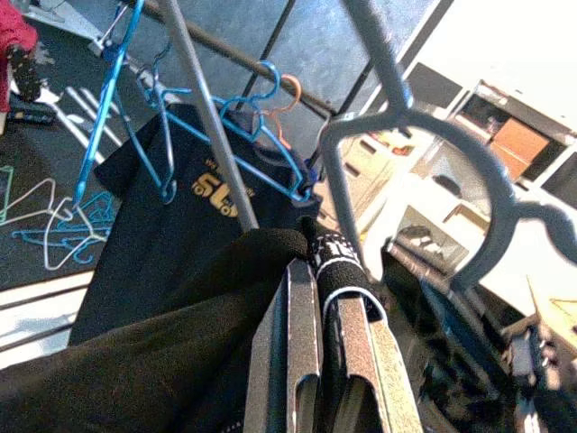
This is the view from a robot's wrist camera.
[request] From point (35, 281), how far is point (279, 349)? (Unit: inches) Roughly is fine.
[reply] Roughly 48 inches in a straight line.
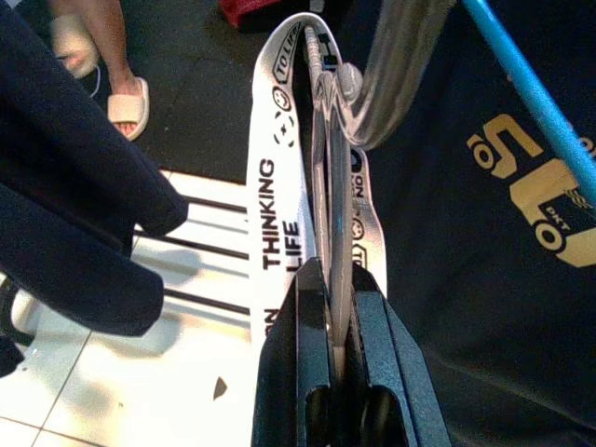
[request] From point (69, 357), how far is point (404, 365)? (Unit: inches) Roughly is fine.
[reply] Roughly 38 inches in a straight line.
